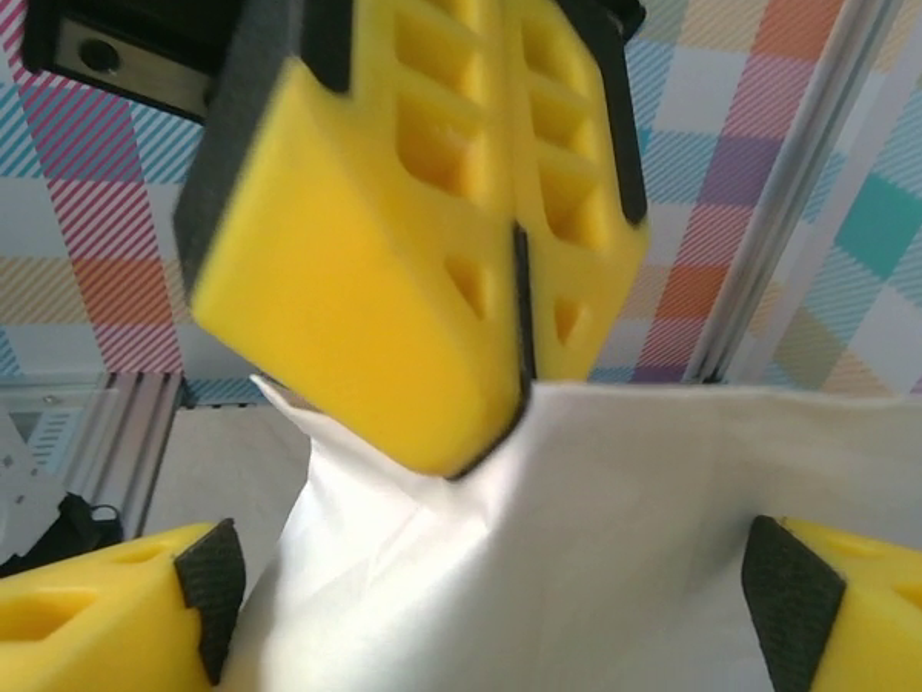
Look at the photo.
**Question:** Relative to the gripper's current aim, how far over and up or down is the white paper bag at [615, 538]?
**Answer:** Translate 1.5 cm right and 1.5 cm up.

